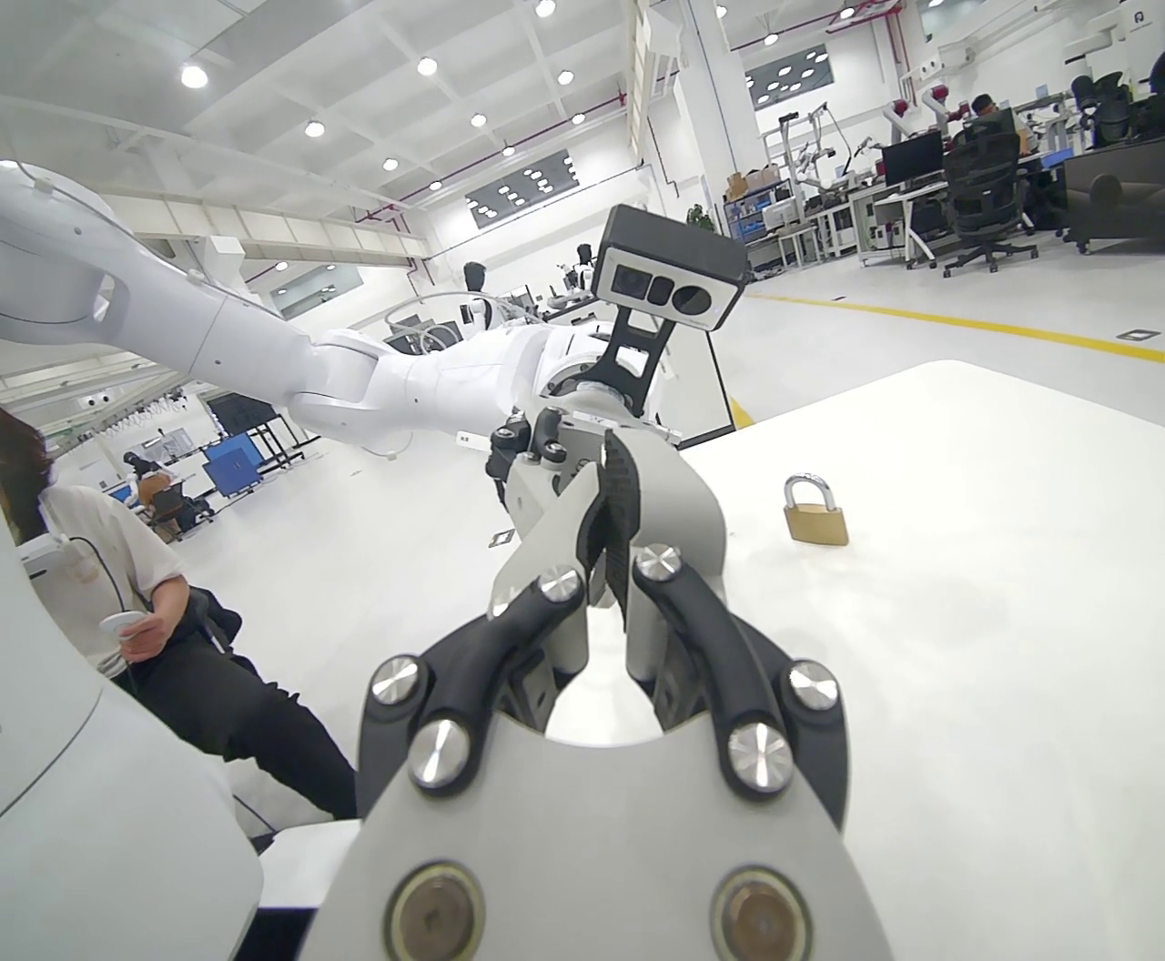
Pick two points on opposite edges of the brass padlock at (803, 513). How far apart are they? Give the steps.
Physical span ≈ 4.0 cm
Edges: (785, 518), (836, 505)
Apparent span = √((836 − 785)² + (518 − 505)²) = 53 px
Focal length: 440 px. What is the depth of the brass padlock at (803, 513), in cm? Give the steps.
Distance = focal length × physical span / apparent span = 440 × 4.0 / 53 = 33.2 cm
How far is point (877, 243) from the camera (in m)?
5.171
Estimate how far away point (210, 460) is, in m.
5.035
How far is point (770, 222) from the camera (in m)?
5.778
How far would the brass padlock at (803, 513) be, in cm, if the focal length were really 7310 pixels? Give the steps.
Distance = focal length × physical span / apparent span = 7310 × 4.0 / 53 = 551.7 cm
